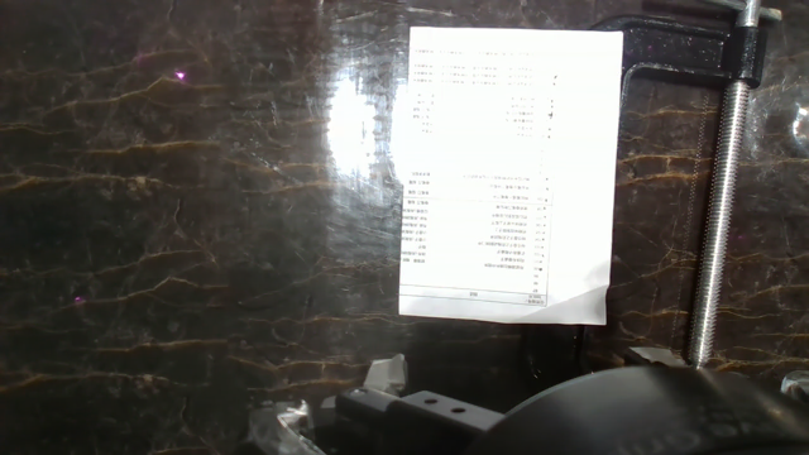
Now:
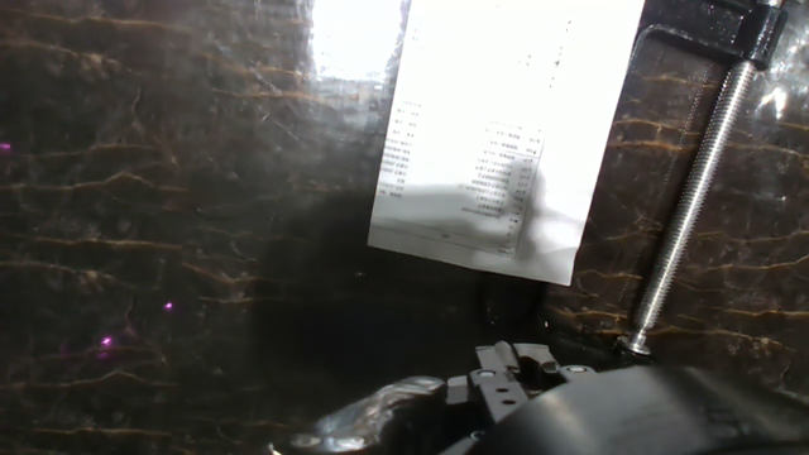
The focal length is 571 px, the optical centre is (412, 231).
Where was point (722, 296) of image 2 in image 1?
[780, 320]
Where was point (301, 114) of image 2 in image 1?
[322, 200]
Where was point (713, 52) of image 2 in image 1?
[702, 78]
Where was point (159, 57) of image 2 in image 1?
[194, 170]
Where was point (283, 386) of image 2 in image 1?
out of view
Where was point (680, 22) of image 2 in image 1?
[664, 57]
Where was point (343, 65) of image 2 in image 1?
[354, 150]
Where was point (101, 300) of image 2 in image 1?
[157, 402]
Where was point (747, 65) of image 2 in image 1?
[739, 84]
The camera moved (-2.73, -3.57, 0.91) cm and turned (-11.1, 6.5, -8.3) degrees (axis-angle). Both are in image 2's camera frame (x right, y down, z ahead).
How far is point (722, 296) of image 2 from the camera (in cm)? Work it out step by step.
Match in image 1: (780, 320)
Lens distortion: small
Corrected for the turn = (780, 320) rotated by (11.1, -6.5, 8.3) degrees = (681, 250)
Shift in y = 250 - 296 = -46 px
Pixels from centre = 250 - 231 = 19 px
Depth = (focal length × move down - pixels from centre × move ahead) / shift = (571 × (-3.57) - 19 × 0.91) / (-46) = (-2038.47 - 17.29) / (-46) = -2055.76 / (-46) = 44.7 cm
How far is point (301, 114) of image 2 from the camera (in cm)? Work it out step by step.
Match in image 1: (322, 200)
Lens distortion: small
Corrected for the turn = (322, 200) rotated by (11.1, -6.5, 8.3) degrees = (264, 66)
Shift in y = 66 - 114 = -48 px
Pixels from centre = 66 - 231 = -165 px
Depth = (focal length × move down - pixels from centre × move ahead) / shift = (571 × (-3.57) - (-165) × 0.91) / (-48) = (-2038.47 - (-150.15)) / (-48) = -1888.32 / (-48) = 39.3 cm
